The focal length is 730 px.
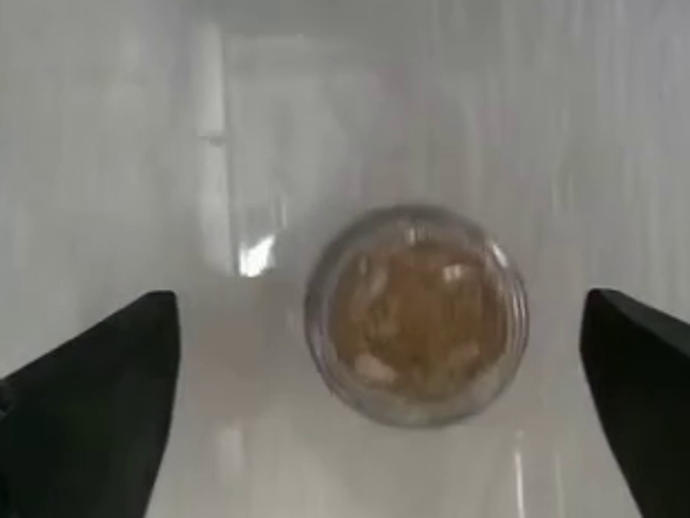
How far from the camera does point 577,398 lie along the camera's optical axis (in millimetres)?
177

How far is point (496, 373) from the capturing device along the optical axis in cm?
12.0

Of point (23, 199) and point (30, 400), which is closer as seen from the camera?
point (30, 400)

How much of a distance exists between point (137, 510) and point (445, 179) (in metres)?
0.112

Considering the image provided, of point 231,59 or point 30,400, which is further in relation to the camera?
point 231,59

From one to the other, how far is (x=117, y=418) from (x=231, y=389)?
0.320 ft

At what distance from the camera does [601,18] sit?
176mm

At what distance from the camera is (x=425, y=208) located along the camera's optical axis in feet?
0.581

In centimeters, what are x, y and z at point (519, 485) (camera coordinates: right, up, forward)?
(4.1, -5.4, 17.8)

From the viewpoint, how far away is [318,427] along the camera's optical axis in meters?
0.178

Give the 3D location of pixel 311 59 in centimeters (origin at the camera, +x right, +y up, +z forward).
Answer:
(-0.8, 5.0, 17.7)

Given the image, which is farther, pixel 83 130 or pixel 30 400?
pixel 83 130

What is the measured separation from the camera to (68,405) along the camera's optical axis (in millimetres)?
71

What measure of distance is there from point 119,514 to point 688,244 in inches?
5.77

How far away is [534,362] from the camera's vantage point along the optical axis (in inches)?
6.99

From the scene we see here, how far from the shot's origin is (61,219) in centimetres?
17.8
